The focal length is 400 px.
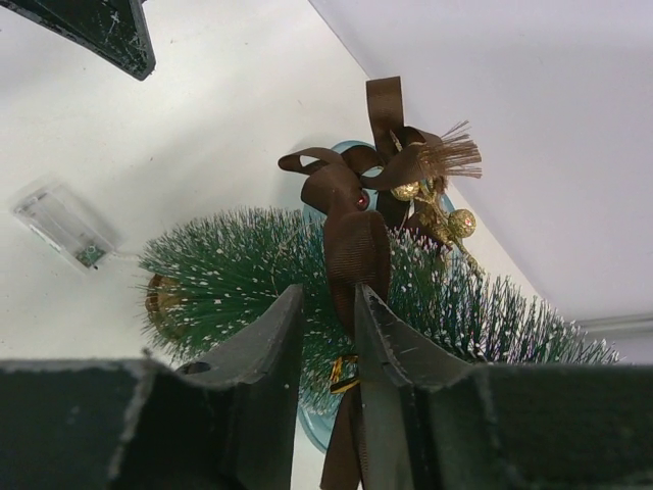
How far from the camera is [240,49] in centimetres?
53.8

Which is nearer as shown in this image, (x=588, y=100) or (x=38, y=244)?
(x=38, y=244)

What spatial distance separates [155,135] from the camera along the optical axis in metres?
0.43

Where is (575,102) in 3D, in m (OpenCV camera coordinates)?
(0.361, -0.213, 0.582)

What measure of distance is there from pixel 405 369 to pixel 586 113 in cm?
66.7

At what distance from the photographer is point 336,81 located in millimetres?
639

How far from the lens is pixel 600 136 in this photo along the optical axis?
1.951ft

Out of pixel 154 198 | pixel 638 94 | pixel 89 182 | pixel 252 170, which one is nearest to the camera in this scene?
pixel 89 182

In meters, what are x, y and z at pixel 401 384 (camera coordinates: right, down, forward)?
(0.011, 0.021, 0.060)

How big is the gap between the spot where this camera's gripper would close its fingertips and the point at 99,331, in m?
0.29

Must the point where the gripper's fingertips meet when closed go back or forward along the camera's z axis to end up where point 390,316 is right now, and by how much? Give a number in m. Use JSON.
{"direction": "back", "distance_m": 0.042}

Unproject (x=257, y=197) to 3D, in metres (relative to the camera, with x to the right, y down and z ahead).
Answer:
(-0.090, -0.061, 0.490)

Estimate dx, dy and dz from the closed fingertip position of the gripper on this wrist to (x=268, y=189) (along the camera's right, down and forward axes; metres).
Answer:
(-0.077, -0.090, 0.354)

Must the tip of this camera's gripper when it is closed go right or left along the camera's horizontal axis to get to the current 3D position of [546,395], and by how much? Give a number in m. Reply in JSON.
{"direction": "right", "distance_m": 0.019}

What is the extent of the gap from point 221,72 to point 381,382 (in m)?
0.52

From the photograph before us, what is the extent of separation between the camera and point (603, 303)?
0.78 metres

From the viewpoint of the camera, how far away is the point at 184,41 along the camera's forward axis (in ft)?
1.60

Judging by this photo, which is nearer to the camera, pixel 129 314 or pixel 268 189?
pixel 129 314

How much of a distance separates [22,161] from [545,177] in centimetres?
72.0

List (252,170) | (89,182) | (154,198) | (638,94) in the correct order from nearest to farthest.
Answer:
(89,182)
(154,198)
(252,170)
(638,94)

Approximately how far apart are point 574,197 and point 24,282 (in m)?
0.77

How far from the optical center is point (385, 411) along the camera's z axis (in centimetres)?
7.2

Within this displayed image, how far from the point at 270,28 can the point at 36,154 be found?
37.4 cm

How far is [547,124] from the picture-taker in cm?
62.0

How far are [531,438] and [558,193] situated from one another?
0.76m

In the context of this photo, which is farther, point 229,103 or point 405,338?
point 229,103

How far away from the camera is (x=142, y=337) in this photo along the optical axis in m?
0.37
